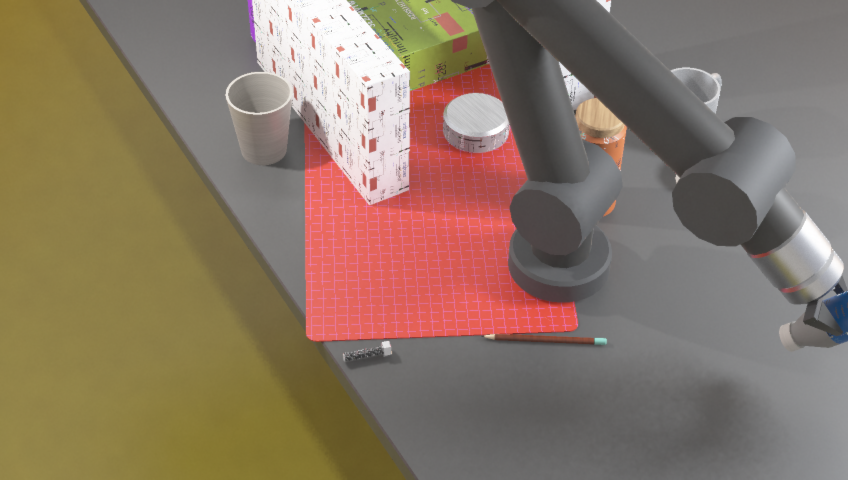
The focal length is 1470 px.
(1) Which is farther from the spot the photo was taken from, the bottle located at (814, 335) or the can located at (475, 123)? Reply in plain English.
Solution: Checking the bottle located at (814, 335) against the can located at (475, 123), the farther from the camera turns out to be the can.
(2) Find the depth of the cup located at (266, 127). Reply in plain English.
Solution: The distance between the lens and the cup located at (266, 127) is 5.9 ft.
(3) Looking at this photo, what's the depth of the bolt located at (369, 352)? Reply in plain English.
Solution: The camera sees the bolt located at (369, 352) at a depth of 5.3 ft.
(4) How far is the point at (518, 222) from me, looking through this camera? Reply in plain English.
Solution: The image puts the point at (518, 222) at a depth of 5.4 ft.
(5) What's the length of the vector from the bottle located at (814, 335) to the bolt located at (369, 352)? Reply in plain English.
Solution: The distance from the bottle located at (814, 335) to the bolt located at (369, 352) is 1.6 ft.
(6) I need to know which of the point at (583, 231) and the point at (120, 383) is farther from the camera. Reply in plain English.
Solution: In this photo, of the point at (583, 231) and the point at (120, 383), the more distant one is the point at (120, 383).
